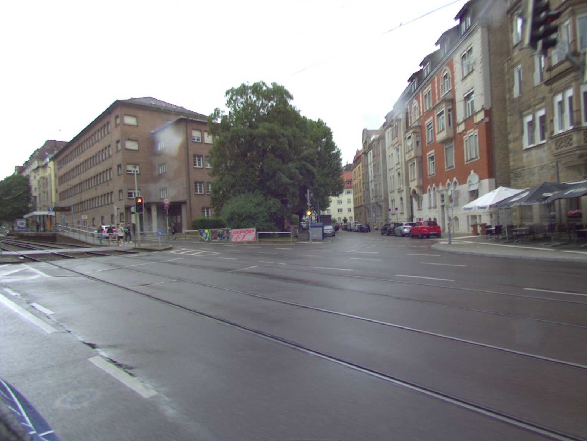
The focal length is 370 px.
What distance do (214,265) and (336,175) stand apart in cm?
5410

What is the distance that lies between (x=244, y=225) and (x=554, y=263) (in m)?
23.4

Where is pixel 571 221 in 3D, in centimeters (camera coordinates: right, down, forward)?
(1514, 6, 1941)

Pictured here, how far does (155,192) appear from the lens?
2109 inches

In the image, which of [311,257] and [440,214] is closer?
[311,257]

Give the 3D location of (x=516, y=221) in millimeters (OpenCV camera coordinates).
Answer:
(15063, 25, 24176)

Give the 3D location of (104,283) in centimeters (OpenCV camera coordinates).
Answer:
(-503, 162, 996)

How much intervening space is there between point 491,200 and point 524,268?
11.5 m

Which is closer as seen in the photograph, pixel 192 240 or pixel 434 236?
pixel 434 236

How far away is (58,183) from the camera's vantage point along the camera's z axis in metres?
81.8

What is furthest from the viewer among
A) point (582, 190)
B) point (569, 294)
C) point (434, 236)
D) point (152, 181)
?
point (152, 181)

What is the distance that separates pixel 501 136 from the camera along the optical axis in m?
27.7

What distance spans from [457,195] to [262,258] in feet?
66.7

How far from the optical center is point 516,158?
23.8 m

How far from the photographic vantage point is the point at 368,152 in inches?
2876

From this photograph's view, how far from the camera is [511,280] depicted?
308 inches

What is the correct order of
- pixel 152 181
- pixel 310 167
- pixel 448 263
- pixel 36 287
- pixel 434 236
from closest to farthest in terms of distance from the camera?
pixel 36 287
pixel 448 263
pixel 434 236
pixel 310 167
pixel 152 181

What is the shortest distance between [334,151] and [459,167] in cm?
3464

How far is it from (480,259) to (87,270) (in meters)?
13.4

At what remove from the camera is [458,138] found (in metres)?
32.4

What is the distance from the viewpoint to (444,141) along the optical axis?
114ft

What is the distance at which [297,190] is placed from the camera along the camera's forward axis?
34665 mm
